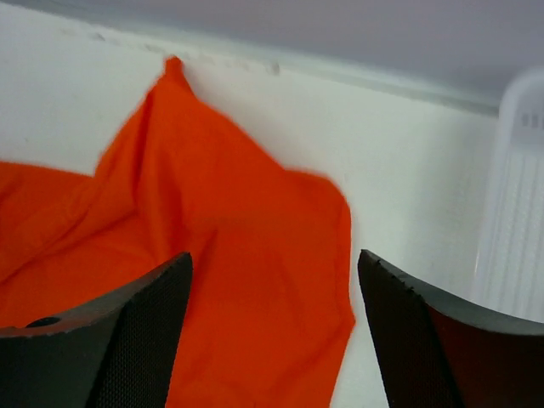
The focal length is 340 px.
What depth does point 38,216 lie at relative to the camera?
393mm

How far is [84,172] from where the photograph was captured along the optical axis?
1.347ft

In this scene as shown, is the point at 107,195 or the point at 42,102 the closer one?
the point at 107,195

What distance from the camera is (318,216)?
38.6cm

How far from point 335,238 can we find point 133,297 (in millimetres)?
314

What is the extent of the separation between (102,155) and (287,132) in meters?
0.225

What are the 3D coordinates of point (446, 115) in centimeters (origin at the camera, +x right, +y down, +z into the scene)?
(20.2, -11.3, 40.0)

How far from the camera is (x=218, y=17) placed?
37.4 cm

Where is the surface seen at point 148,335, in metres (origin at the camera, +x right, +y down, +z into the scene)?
(-0.038, 0.037, 0.097)

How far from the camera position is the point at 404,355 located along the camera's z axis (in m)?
0.097

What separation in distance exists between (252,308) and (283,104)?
246 millimetres

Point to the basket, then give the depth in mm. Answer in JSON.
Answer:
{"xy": [518, 229], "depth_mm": 384}

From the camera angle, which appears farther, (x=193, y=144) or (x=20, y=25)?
(x=20, y=25)

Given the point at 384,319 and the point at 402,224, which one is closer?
the point at 384,319

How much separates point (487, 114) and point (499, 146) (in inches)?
5.24

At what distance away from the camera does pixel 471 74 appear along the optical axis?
362 millimetres

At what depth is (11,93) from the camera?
420 mm

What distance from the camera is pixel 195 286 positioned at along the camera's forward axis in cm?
39.5
